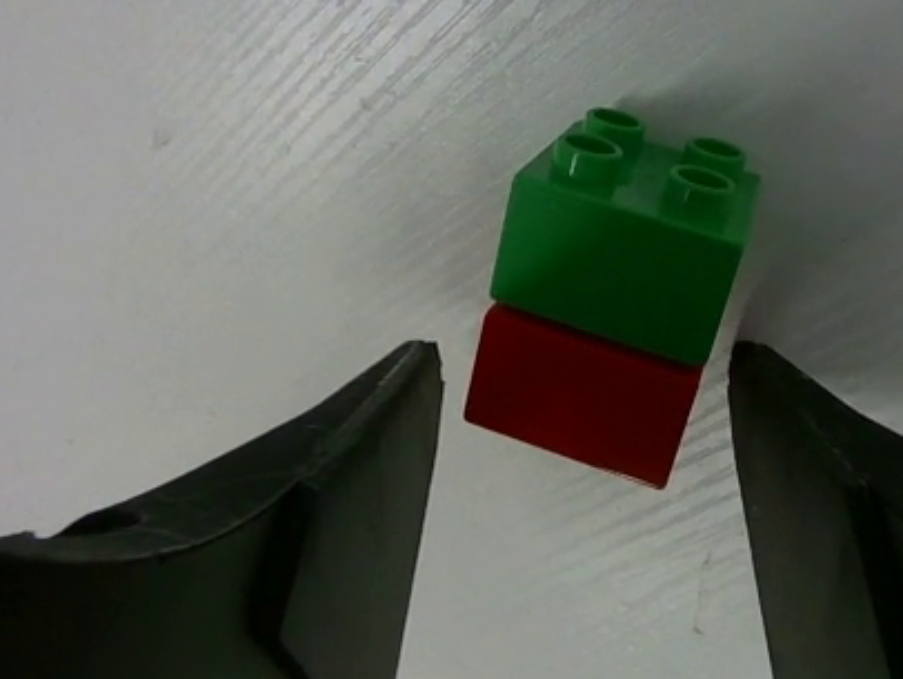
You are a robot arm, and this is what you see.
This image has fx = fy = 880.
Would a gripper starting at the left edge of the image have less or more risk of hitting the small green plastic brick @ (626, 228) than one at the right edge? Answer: Less.
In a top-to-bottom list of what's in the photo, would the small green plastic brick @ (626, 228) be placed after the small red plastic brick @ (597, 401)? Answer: No.
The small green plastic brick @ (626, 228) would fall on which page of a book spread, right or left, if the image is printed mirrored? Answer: Left.
